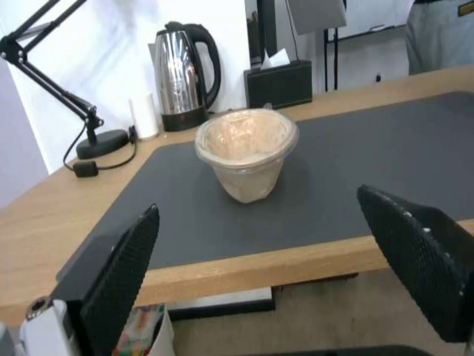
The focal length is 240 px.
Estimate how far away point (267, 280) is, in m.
0.221
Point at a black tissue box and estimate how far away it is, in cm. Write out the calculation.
Position in the image: (284, 85)
Opposite edges: (245, 92), (311, 79)
Span in pixels = √((311 - 245)² + (92 - 79)²) = 67 px
True span ≈ 20.2 cm
Distance from the camera = focal length × true span / span in pixels = 240 × 20.2 / 67 = 72.4 cm
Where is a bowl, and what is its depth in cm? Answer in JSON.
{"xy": [246, 145], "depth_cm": 41.0}
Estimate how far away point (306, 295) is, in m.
1.180
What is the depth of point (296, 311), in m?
1.127
